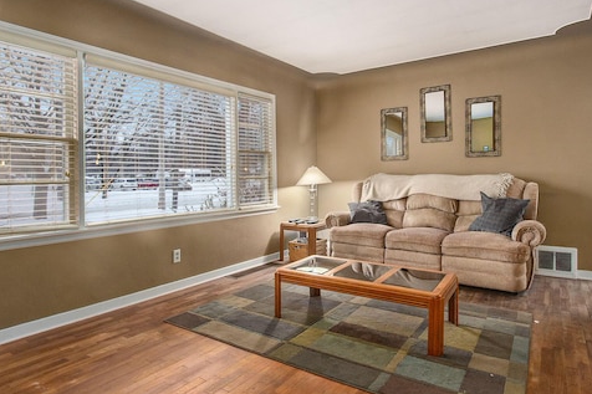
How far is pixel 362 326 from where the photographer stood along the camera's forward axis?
2.92 m

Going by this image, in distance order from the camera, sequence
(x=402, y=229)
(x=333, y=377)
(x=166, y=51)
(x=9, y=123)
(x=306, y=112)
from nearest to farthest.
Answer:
(x=333, y=377) → (x=9, y=123) → (x=166, y=51) → (x=402, y=229) → (x=306, y=112)

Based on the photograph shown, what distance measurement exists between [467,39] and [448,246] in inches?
84.2

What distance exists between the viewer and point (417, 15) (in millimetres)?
3422

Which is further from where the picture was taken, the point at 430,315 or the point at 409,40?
the point at 409,40

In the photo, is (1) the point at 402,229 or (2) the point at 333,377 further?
(1) the point at 402,229

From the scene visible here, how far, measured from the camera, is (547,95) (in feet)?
14.0

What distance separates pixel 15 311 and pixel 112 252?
30.2 inches

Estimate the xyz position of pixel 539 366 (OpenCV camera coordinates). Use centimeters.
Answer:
(142, 98, 234)

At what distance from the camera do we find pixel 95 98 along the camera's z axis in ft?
10.4

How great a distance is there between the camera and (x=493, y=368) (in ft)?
7.53

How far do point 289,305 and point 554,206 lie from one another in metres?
3.11

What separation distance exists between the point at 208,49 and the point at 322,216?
2.93 m

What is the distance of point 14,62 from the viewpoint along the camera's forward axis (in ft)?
8.78

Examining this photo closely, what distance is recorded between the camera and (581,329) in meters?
2.84

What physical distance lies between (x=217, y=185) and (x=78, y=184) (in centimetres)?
151

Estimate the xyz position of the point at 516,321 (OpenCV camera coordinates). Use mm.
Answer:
(1656, 928, 3000)

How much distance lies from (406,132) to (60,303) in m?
4.23

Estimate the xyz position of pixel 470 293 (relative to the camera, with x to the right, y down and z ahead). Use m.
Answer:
(1.63, 0.90, 3.71)

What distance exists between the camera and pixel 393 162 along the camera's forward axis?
17.4 ft

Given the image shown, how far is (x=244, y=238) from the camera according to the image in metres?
4.65

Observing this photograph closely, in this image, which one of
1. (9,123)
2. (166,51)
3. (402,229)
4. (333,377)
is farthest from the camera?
(402,229)

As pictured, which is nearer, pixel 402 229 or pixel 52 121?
pixel 52 121
